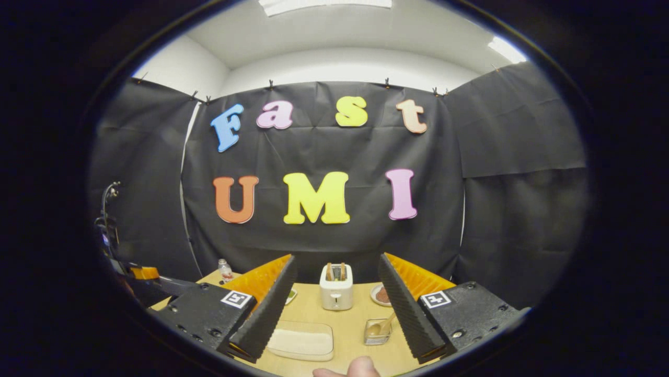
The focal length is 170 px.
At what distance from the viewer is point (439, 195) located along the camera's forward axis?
88.0 centimetres

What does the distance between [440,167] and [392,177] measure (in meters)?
0.36

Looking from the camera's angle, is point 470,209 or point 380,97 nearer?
point 470,209

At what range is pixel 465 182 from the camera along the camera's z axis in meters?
0.86

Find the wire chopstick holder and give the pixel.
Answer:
[377, 331]

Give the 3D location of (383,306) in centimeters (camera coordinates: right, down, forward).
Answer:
(19.4, 52.5, 51.1)

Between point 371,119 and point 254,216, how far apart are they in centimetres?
95.1

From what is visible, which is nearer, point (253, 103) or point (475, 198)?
point (475, 198)

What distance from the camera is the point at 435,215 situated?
2.843ft

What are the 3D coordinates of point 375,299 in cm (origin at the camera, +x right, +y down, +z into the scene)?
(16.7, 51.0, 55.1)

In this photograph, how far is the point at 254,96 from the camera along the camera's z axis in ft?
2.82

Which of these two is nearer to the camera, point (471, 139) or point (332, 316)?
point (332, 316)

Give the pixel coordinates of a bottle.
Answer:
[225,269]

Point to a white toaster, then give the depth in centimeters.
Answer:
(335, 292), 48.6 centimeters

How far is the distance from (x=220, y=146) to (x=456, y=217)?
1.55m

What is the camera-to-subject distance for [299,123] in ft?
2.99

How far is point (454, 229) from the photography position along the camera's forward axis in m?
0.84

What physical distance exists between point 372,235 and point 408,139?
2.275ft

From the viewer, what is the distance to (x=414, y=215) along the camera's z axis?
0.87 meters

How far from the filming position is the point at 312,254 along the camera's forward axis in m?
0.83

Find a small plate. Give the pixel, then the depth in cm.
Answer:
(381, 295), 58.2 cm
